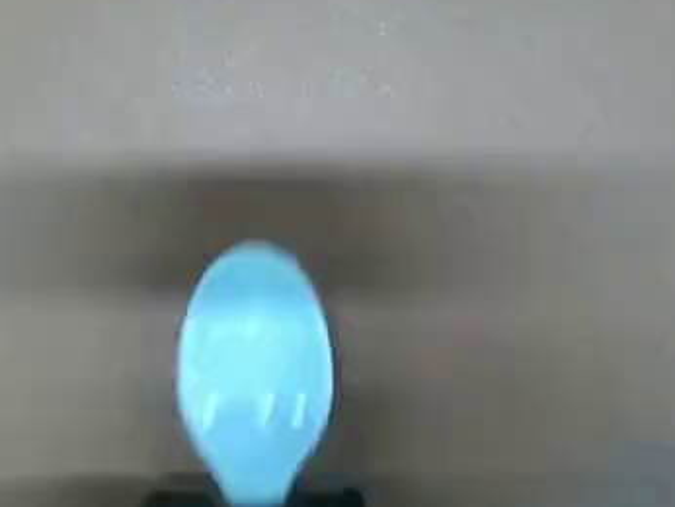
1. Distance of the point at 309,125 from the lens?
roughly 16.4 centimeters
